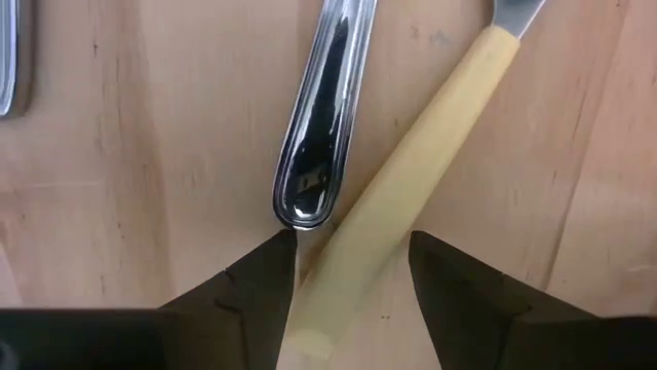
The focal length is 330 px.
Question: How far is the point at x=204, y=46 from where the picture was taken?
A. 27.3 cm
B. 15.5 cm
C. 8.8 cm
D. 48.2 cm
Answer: C

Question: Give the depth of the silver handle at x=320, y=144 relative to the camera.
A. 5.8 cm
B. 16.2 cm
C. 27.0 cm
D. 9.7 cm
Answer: D

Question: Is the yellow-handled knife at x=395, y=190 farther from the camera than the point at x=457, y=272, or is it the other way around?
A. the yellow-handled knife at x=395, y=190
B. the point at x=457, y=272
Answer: A

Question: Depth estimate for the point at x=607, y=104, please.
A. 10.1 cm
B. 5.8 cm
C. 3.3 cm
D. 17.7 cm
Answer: A

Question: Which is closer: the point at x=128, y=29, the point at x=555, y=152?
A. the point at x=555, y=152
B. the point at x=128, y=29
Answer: B

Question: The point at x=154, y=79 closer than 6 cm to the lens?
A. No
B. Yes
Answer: A

